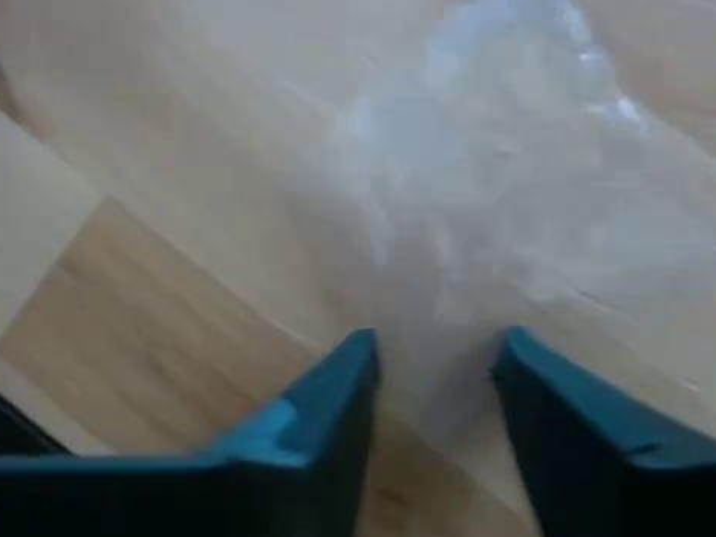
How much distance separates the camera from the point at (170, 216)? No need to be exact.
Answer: I'd estimate 4 in.
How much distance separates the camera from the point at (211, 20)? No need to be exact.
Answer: I'd estimate 4 in.
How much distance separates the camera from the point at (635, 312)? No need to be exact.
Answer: I'd estimate 4 in.
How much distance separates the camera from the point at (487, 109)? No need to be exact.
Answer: I'd estimate 4 in.
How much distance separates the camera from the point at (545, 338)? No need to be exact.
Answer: I'd estimate 4 in.
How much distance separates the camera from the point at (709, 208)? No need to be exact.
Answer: I'd estimate 4 in.
